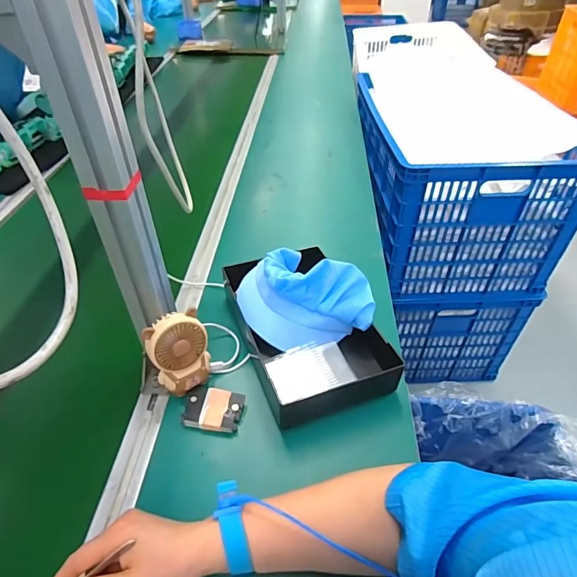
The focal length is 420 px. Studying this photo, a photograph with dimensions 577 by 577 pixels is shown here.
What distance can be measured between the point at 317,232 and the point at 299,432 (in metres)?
0.472

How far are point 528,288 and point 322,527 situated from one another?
112.9 cm

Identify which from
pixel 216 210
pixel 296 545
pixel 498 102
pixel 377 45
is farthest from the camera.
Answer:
pixel 377 45

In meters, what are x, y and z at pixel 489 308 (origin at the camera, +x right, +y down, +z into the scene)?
(0.622, 0.061, 1.286)

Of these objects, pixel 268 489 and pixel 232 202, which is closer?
pixel 268 489

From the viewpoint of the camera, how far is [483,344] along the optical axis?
1.411 metres

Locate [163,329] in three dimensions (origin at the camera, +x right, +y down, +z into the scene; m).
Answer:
(-0.145, 0.048, 0.482)

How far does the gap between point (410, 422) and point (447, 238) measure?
69.2 cm

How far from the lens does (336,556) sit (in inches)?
14.53

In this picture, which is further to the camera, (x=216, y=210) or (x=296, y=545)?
(x=216, y=210)

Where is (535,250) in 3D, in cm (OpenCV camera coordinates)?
(69.1, -10.5, 116.4)

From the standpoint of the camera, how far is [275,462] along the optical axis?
1.573 feet

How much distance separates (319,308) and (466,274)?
78.1 cm

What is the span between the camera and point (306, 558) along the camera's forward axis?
14.60 inches

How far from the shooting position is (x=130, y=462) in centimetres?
47.7

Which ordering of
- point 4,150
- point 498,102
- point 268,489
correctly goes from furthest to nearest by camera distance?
point 498,102 > point 4,150 > point 268,489

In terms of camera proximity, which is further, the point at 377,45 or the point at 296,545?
the point at 377,45

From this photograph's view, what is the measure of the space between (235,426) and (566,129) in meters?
1.215

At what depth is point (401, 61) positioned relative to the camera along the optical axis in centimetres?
202.4

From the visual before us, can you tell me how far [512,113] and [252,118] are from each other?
2.785ft

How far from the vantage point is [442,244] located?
3.608 ft

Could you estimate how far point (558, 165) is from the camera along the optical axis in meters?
0.980

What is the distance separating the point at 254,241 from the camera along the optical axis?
0.833 m
